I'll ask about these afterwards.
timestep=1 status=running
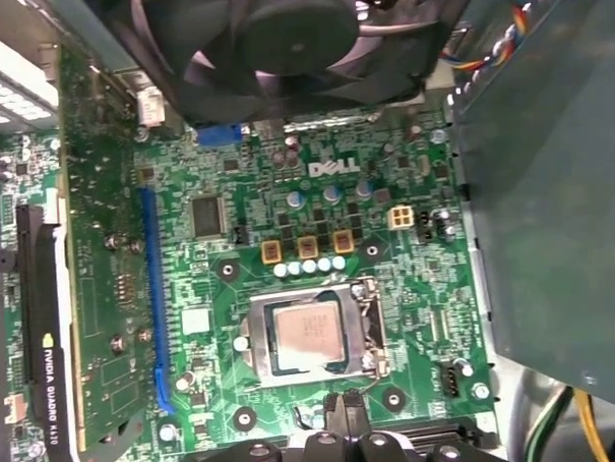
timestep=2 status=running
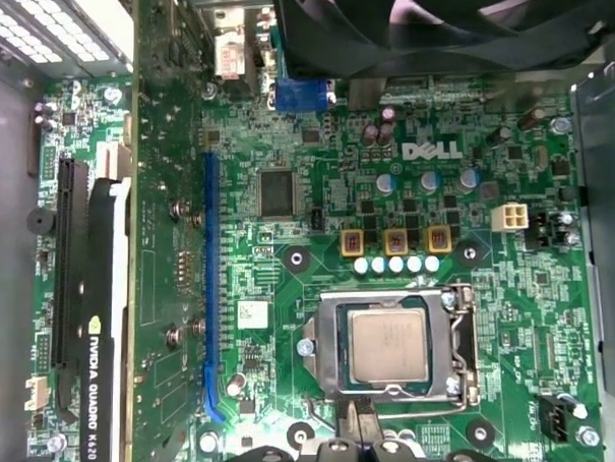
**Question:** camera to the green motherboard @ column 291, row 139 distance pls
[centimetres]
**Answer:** Somewhere near 18.2 centimetres.

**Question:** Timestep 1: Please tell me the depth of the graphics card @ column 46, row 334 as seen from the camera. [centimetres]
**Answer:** It's about 13.7 centimetres away.

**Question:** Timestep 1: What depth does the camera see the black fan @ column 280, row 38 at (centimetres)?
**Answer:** Approximately 11.4 centimetres.

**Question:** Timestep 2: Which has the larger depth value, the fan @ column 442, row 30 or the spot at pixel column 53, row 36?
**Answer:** The spot at pixel column 53, row 36 is deeper.

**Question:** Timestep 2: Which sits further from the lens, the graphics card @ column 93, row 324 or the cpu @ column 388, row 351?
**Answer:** I think the cpu.

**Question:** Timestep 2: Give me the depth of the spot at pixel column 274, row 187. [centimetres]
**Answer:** Roughly 17.9 centimetres from the viewpoint.

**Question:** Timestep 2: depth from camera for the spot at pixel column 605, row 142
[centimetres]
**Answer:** 17.0 centimetres or so.

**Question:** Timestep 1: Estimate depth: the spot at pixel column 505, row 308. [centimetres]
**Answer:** 19.3 centimetres from the camera.

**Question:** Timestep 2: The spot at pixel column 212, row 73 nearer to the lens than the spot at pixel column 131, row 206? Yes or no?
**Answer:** No.

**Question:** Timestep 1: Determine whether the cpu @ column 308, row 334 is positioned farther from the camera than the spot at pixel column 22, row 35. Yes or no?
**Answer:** Yes.

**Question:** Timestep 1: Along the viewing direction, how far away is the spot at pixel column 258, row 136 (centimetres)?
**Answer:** Around 21.3 centimetres.

